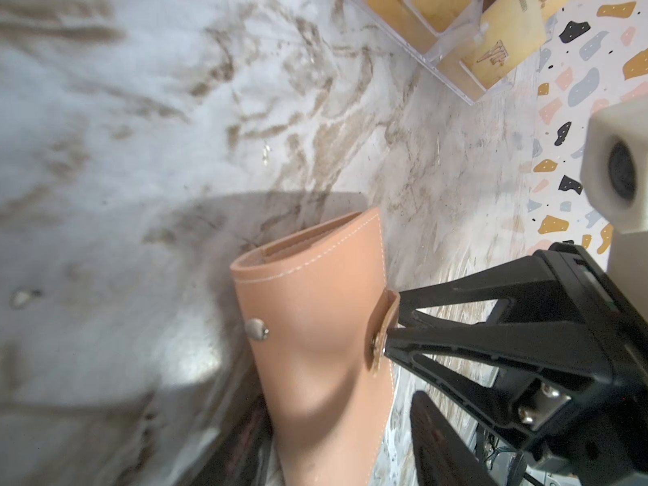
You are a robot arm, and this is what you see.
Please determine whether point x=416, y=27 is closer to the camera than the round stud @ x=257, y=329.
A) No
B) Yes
A
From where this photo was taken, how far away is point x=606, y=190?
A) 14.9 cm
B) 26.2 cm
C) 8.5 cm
C
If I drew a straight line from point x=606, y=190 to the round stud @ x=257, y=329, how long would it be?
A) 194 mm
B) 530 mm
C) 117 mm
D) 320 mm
C
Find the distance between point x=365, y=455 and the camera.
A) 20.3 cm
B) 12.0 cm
B
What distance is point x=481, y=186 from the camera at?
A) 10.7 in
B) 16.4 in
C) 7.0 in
A
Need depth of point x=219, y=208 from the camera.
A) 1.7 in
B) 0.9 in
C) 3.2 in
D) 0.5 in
C
